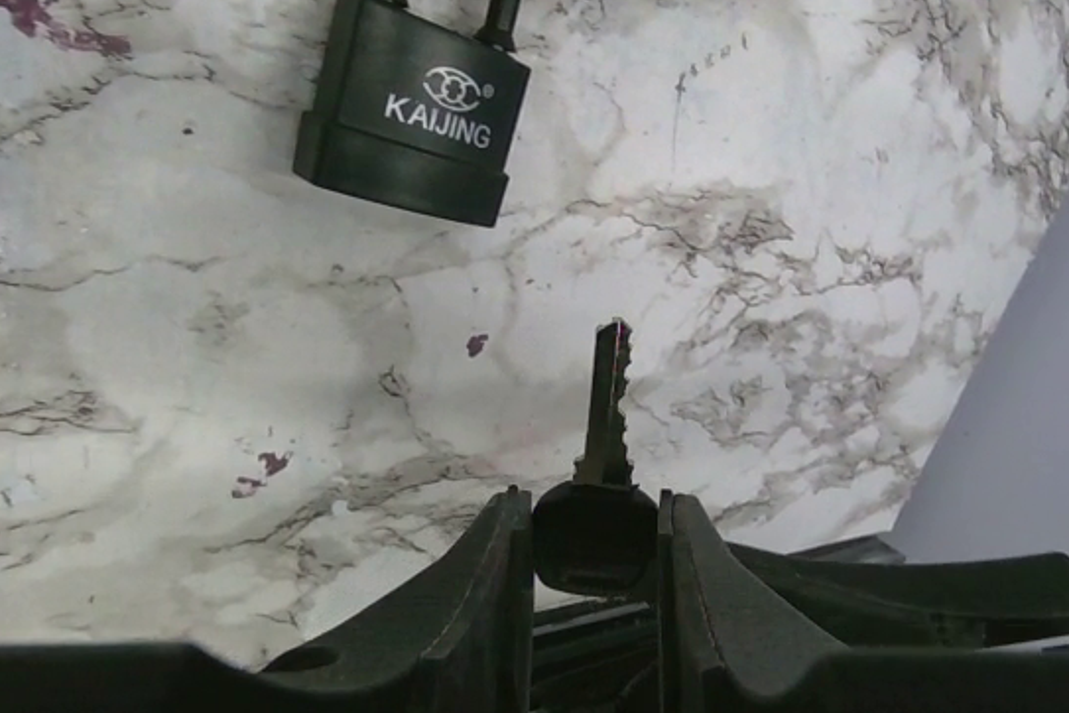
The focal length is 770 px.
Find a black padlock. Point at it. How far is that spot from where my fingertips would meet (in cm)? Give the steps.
Where the fingertips would meet: at (599, 511), depth ≈ 14.9 cm
Black padlock: at (406, 129), depth ≈ 20.0 cm
Forward = object depth - fingertip depth = 20.0 - 14.9 = 5.1 cm
Right of the fingertips ≈ -5.3 cm
Down from the fingertips ≈ -9.3 cm
Distance = sqrt(forward^2 + right^2 + down^2) = sqrt(5.1^2 + (-5.3)^2 + (-9.3)^2) = 11.9 cm
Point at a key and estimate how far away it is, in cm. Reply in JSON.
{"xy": [595, 522], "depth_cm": 14.9}
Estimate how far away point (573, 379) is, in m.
0.323
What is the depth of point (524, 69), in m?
0.219
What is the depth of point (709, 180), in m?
0.318
